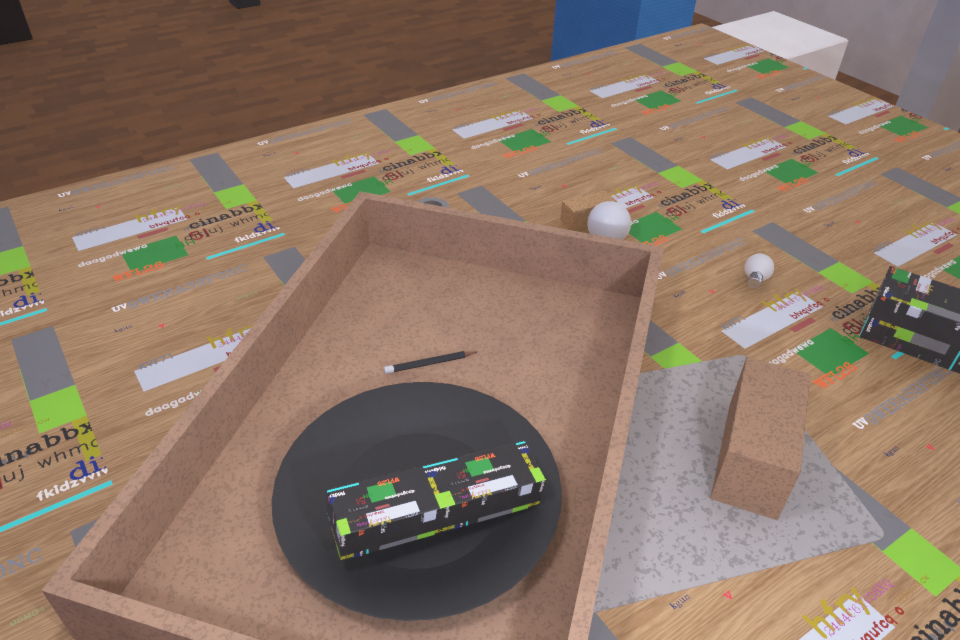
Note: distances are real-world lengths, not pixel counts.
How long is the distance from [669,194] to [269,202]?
60.1 cm

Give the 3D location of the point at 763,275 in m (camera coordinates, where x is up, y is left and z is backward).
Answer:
(0.057, -0.364, -0.981)

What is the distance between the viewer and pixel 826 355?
2.960ft

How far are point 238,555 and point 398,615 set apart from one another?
164mm

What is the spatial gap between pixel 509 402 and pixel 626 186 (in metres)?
0.502

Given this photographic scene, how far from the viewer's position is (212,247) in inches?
40.71

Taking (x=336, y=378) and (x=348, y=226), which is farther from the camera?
(x=348, y=226)

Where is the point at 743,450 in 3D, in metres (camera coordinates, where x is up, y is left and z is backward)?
(-0.118, -0.239, -0.692)

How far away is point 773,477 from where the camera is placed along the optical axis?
0.691m

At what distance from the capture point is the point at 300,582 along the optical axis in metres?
0.661

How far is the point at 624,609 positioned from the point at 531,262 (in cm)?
46.6

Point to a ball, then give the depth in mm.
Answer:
(609,220), 1021 mm

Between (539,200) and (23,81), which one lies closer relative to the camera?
(539,200)

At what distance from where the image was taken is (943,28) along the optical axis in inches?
82.17

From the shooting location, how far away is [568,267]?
97.4cm

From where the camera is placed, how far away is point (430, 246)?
101.7 cm

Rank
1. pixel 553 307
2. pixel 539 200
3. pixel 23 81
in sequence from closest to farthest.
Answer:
pixel 553 307
pixel 539 200
pixel 23 81

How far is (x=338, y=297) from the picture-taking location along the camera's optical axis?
3.136 ft

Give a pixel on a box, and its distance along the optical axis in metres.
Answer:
(581, 209), 1.069 metres
